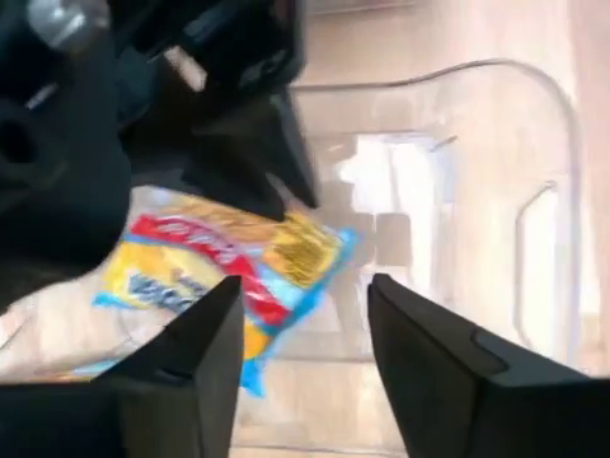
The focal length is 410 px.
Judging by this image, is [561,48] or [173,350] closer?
[173,350]

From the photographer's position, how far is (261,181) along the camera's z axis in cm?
15.0

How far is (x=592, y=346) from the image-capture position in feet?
0.87

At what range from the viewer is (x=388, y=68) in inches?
10.33

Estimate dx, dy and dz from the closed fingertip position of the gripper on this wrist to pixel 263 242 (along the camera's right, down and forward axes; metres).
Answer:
(-0.025, -0.012, 0.114)

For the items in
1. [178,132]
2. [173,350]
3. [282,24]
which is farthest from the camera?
[178,132]

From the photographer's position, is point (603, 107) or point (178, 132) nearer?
point (178, 132)

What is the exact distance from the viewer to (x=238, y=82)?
0.343 feet

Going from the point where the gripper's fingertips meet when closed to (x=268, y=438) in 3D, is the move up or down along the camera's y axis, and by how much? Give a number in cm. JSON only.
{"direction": "down", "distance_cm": 12.5}

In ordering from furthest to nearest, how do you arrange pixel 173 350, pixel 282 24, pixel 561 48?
pixel 561 48 → pixel 282 24 → pixel 173 350

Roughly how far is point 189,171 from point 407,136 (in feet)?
0.57

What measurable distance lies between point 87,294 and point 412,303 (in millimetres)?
266

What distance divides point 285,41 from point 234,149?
0.05m

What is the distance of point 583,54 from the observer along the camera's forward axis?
0.26 meters

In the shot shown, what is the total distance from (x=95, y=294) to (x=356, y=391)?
0.19 meters

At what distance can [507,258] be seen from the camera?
0.27 meters

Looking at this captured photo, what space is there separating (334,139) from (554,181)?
0.446 feet

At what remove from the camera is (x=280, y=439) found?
280 mm

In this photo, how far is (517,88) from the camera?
10.20 inches

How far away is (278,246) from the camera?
0.732ft

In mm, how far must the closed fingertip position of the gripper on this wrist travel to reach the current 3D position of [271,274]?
117

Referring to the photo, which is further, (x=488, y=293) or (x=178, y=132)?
(x=488, y=293)

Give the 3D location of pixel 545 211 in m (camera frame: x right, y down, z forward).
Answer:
(0.147, -0.011, 0.262)

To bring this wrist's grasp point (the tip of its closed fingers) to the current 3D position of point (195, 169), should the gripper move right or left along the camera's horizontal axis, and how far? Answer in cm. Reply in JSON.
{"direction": "left", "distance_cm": 3.7}

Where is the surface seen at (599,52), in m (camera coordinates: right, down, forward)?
(0.174, -0.104, 0.256)

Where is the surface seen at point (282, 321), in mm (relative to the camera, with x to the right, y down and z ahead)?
(-13, 52, 230)
